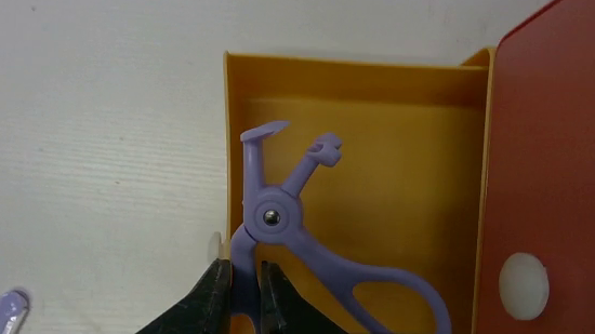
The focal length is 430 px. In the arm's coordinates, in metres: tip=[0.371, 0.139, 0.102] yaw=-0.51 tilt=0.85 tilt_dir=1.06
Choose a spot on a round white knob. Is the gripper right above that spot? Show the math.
Round white knob: at (524, 283)
Spot straight below the gripper: (245, 270)
Offset right in the image ≈ 0.088 m
Offset up in the image ≈ -0.002 m
Image right, in the arm's axes = (cos(yaw), sin(yaw)) = (cos(-0.51), sin(-0.51)) = (0.873, -0.488)
Image up, in the arm's axes = (-sin(yaw), cos(yaw)) = (0.488, 0.873)
Move = offset right × image right + offset up × image up = 0.088 × (0.873, -0.488) + (-0.002) × (0.488, 0.873) = (0.076, -0.045) m
New position = tip + move = (0.371, 0.139) + (0.076, -0.045) = (0.447, 0.094) m
Length of the move = √(0.076² + (-0.045)²) = 0.088 m
Lined up (within 0.02 m)? 0.088 ≥ 0.02, so no
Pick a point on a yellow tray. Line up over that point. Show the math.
Yellow tray: at (398, 204)
Spot straight below the gripper: (245, 270)
Offset right in the image ≈ 0.085 m
Offset up in the image ≈ 0.024 m
Image right, in the arm's axes = (cos(yaw), sin(yaw)) = (cos(-0.51), sin(-0.51)) = (0.873, -0.488)
Image up, in the arm's axes = (-sin(yaw), cos(yaw)) = (0.488, 0.873)
Move = offset right × image right + offset up × image up = 0.085 × (0.873, -0.488) + 0.024 × (0.488, 0.873) = (0.086, -0.021) m
New position = tip + move = (0.371, 0.139) + (0.086, -0.021) = (0.457, 0.118) m
Length of the move = √(0.086² + (-0.021)²) = 0.089 m
Already lined up (within 0.02 m)? 0.089 ≥ 0.02, so no
